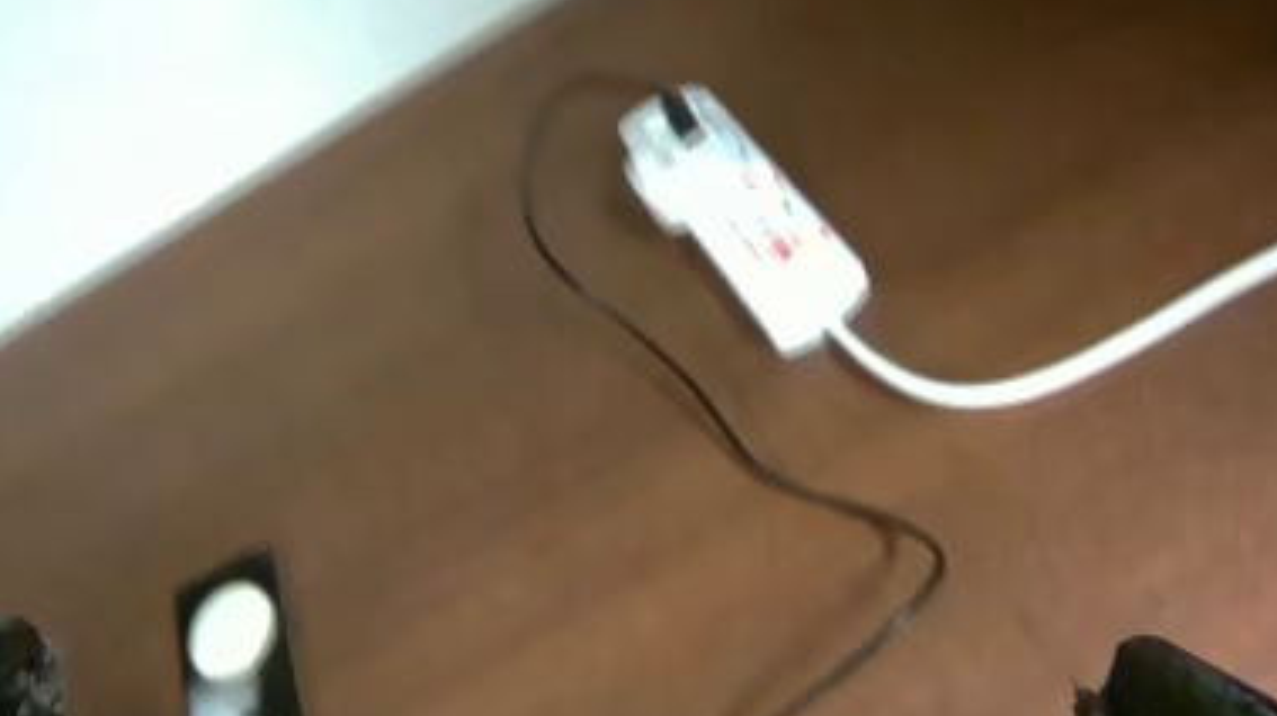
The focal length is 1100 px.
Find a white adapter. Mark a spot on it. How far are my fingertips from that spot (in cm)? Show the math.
Where the fingertips would meet: at (579, 682), depth ≈ 9.5 cm
White adapter: at (721, 197), depth ≈ 66.3 cm
Forward = object depth - fingertip depth = 66.3 - 9.5 = 56.8 cm
Right of the fingertips ≈ 8.4 cm
Down from the fingertips ≈ -8.5 cm
Straight-line distance = √(forward² + right² + down²) = √(56.8² + 8.4² + (-8.5)²) = 58.0 cm
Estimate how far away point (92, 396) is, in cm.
80.9
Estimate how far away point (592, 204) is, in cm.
74.6
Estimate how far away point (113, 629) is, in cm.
67.6
